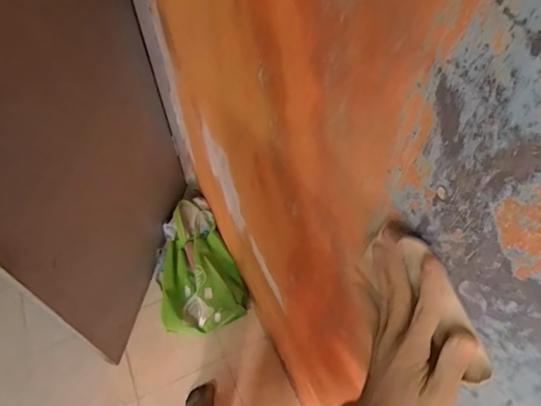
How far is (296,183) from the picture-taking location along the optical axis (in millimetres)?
549

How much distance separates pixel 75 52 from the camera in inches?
46.43

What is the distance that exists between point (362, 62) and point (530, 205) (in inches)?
6.07

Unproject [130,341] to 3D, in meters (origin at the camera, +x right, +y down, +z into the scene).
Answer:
(-0.490, 0.487, 1.444)

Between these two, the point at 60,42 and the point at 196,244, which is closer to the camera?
the point at 60,42

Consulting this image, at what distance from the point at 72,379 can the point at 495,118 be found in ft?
5.108

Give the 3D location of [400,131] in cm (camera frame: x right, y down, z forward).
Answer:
(9.0, -5.0, 27.6)

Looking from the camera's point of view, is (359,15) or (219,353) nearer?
(359,15)

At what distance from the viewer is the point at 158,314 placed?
150.6cm

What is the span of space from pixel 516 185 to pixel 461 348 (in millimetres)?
139

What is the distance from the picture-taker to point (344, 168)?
15.07 inches

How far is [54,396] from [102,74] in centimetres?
106.8

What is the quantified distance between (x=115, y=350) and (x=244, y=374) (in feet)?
1.503

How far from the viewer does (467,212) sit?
0.239 m

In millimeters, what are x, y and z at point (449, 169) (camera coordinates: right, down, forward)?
(109, -20, 242)

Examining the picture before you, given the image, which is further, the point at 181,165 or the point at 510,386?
the point at 181,165

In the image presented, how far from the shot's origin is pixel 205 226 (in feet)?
5.583

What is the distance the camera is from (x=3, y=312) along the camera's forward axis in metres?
1.450

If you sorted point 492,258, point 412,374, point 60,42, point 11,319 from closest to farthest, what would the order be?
1. point 492,258
2. point 412,374
3. point 60,42
4. point 11,319

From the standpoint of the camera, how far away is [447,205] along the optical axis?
255 millimetres

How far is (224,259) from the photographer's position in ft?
5.271

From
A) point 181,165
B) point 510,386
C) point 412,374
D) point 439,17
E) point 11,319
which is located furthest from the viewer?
point 181,165

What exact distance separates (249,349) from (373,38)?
4.548 feet
